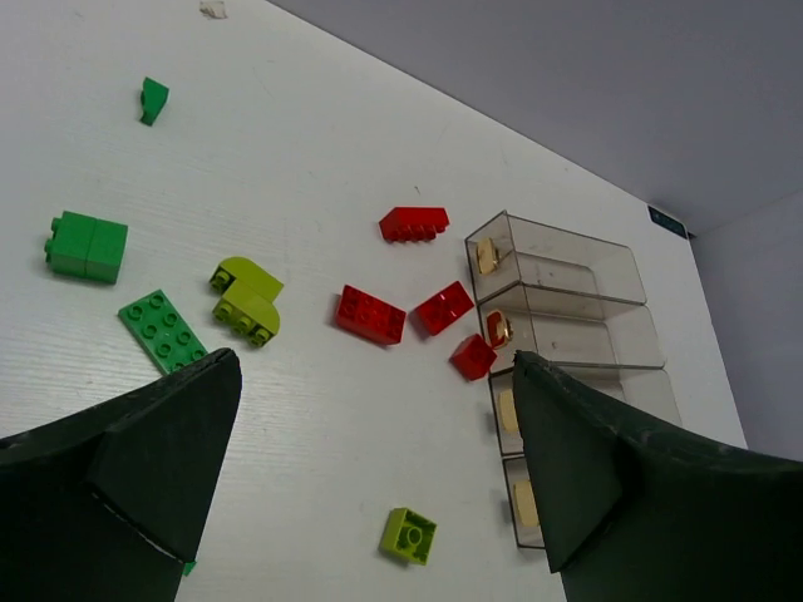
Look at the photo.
Horizontally, does moving the gripper right lead toward the green square brick seen at column 104, row 257? Yes or no?
No
Going from the green square brick seen at column 104, row 257 to the small green brick seen at column 152, row 319, what are the camera-frame left/right, up/down and forward/back distances?
2.0 cm right; 4.0 cm down; 2.3 cm forward
